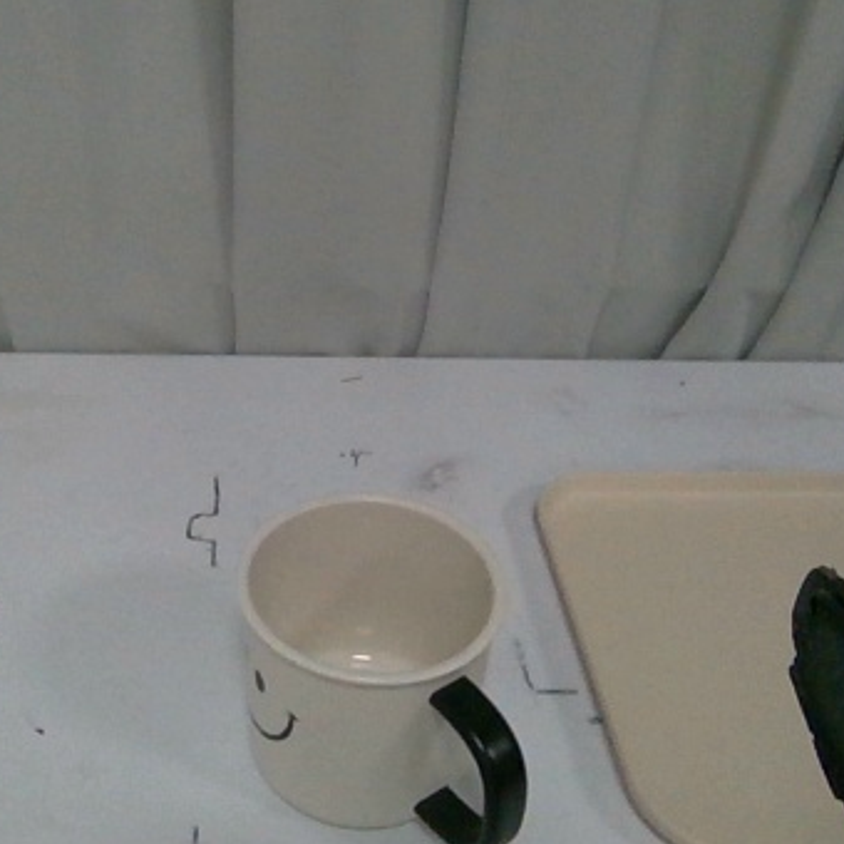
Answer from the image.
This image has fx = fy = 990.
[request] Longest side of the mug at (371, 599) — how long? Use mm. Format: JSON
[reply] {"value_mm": 118}
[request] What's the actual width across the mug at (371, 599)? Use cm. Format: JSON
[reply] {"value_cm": 8.4}
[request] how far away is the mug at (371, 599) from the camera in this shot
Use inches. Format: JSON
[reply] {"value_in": 16.4}
